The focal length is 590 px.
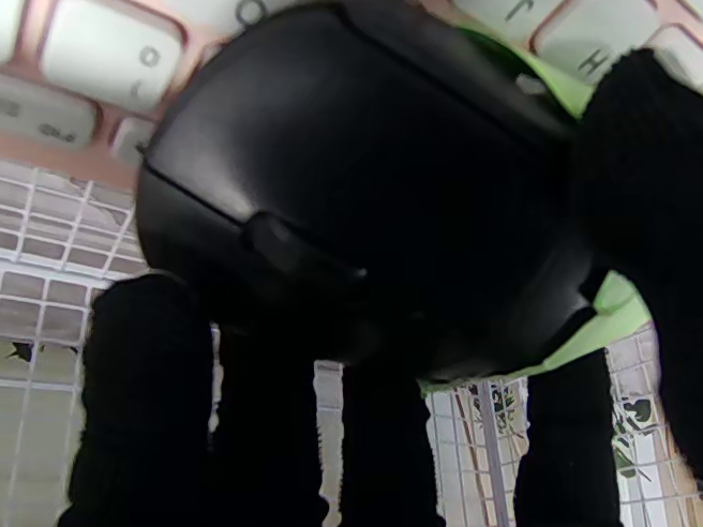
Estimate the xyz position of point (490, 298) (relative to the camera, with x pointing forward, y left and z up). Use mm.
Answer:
(93, -23, -6)

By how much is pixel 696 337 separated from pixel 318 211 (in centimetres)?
5.3

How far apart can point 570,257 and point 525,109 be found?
25mm

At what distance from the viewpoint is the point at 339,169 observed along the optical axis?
3.29 inches

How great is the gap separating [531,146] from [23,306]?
11.51 inches

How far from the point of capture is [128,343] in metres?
0.09

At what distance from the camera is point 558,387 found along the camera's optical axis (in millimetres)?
119

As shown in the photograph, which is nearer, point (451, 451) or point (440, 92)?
point (440, 92)

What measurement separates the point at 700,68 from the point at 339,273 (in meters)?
0.07

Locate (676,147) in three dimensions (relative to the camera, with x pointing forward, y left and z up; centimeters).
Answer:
(6.3, -3.6, 1.3)

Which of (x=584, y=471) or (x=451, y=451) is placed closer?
(x=584, y=471)

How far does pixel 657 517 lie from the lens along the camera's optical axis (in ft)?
1.83

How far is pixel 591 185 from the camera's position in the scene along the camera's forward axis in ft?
0.23

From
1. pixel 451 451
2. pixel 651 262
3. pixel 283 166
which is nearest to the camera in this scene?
pixel 651 262

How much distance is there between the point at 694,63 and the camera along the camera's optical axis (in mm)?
100

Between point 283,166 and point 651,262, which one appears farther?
point 283,166

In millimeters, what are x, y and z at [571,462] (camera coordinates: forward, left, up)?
(111, -44, -40)

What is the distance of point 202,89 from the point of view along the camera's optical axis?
0.271 ft

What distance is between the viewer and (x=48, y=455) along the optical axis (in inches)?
12.61

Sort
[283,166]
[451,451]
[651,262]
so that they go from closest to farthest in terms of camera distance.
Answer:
[651,262]
[283,166]
[451,451]

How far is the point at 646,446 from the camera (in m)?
0.60
